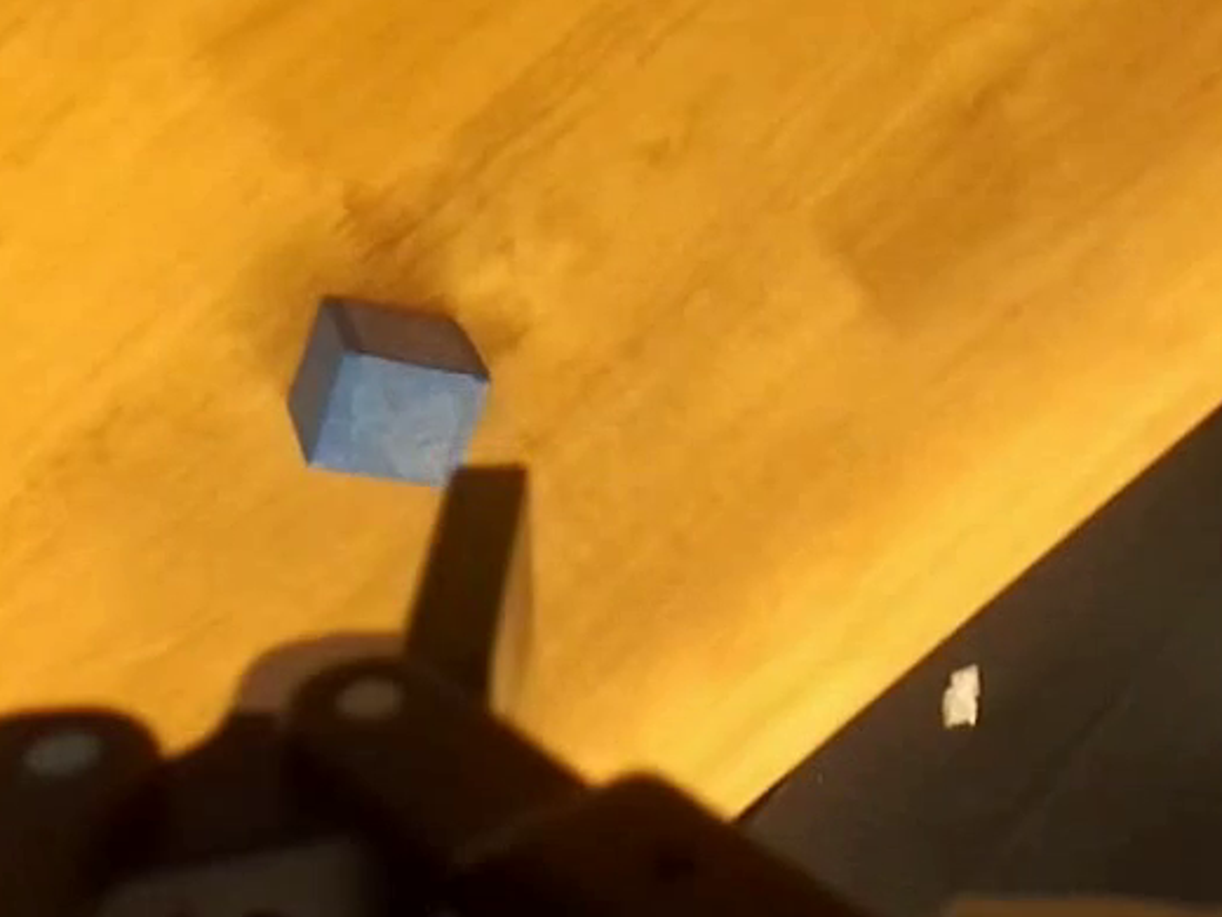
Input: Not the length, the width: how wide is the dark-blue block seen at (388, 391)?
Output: 1.6 inches
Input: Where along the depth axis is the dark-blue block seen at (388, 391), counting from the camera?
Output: 14.5 inches
